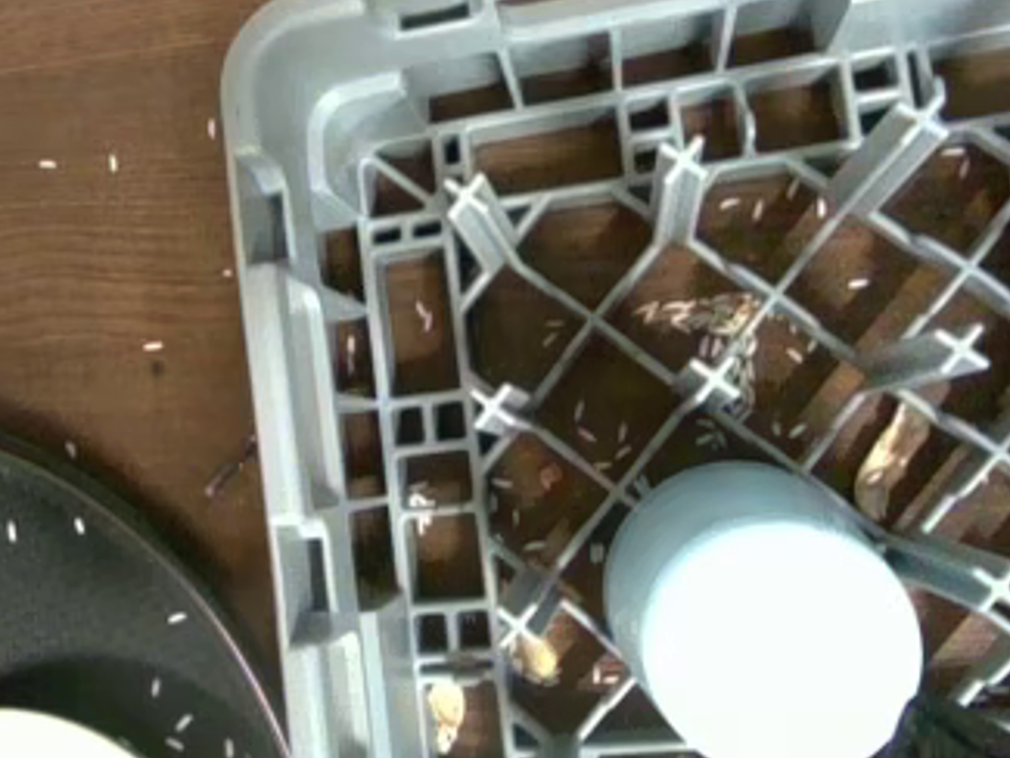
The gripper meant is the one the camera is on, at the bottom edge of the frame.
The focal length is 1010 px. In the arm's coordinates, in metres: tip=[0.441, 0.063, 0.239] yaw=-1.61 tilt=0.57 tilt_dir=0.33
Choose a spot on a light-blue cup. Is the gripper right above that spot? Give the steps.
Light-blue cup: pixel (766, 629)
Spot straight below the gripper: (549, 550)
Gap right in the picture ≈ 0.052 m
Gap up in the picture ≈ -0.008 m
Picture right, in the arm's axes = (cos(yaw), sin(yaw)) = (cos(-1.61), sin(-1.61)) = (-0.039, -0.999)
Picture up, in the arm's axes = (-sin(yaw), cos(yaw)) = (0.999, -0.039)
Move = gap right × picture right + gap up × picture up = 0.052 × (-0.039, -0.999) + (-0.008) × (0.999, -0.039) = (-0.010, -0.052) m
New position = tip + move = (0.441, 0.063) + (-0.010, -0.052) = (0.431, 0.011) m
Distance to move = √((-0.010)² + (-0.052)²) = 0.053 m
Lined up (within 0.02 m)? 0.053 ≥ 0.02, so no
